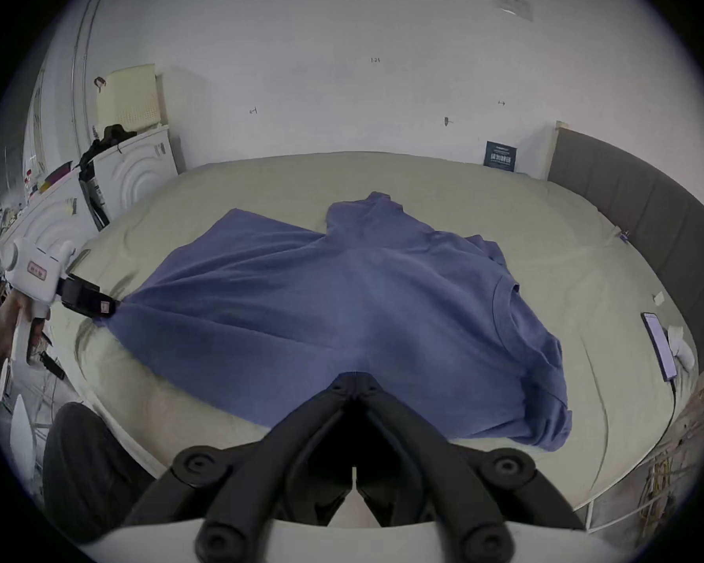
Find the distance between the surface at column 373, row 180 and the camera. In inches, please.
approximately 22.8 in

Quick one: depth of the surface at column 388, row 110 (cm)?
approximately 83.8 cm

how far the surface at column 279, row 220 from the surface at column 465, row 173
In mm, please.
approximately 684 mm

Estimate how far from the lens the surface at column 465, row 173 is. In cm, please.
approximately 69.0 cm

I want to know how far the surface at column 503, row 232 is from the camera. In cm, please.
approximately 36.3 cm

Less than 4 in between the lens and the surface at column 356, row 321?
no

